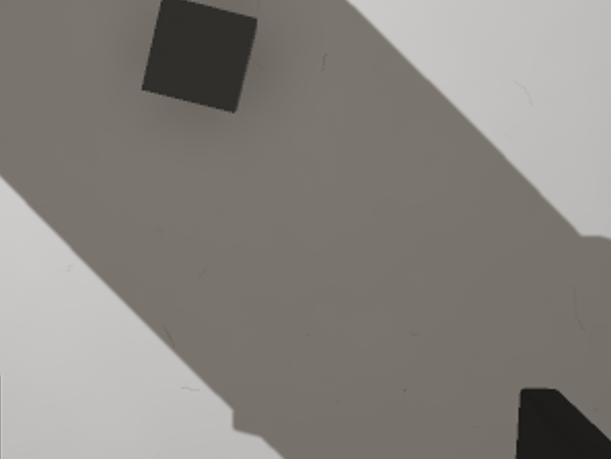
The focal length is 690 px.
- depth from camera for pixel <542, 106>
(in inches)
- 15.6 in
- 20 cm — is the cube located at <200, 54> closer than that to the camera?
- nope
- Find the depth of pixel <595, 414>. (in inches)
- 17.3 in
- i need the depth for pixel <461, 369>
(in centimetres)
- 42.7 cm
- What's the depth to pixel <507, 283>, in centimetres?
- 41.7 cm
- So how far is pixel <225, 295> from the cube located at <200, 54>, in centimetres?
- 14.6 cm
